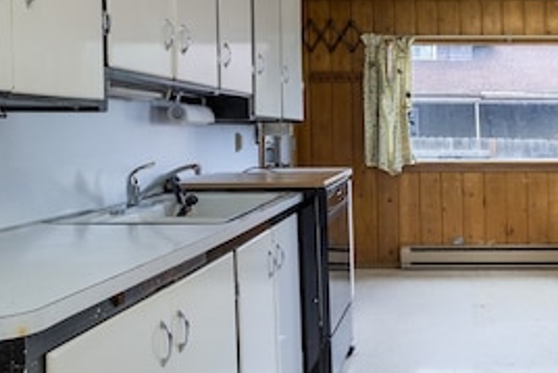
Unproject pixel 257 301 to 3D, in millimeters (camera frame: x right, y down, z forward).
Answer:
(-51, 382, 2157)

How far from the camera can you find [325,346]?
283cm

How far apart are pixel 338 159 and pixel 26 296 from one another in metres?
4.17

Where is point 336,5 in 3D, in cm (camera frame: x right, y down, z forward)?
(50, -155, 505)

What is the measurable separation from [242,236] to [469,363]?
165cm

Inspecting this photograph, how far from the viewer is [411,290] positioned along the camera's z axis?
14.5ft

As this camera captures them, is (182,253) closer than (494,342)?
Yes

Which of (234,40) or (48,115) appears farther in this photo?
(234,40)

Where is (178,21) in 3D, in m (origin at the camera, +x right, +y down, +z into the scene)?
(-0.34, -0.59, 2.24)

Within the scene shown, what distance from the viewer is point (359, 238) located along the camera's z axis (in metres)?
5.22

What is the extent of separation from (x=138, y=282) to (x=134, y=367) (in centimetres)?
18

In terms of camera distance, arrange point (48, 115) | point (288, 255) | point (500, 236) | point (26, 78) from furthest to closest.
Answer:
point (500, 236), point (288, 255), point (48, 115), point (26, 78)

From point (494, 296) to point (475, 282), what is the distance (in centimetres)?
41

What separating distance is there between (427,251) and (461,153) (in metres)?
0.89

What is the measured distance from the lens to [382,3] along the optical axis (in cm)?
495

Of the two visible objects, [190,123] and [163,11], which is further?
[190,123]

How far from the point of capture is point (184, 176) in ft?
9.90

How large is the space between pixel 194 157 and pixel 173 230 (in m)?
1.43

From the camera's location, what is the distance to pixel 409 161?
499 cm

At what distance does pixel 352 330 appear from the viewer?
3.59 metres

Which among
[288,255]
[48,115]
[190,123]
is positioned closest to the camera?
[48,115]

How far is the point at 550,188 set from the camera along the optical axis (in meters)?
4.73

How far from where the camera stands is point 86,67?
1750mm
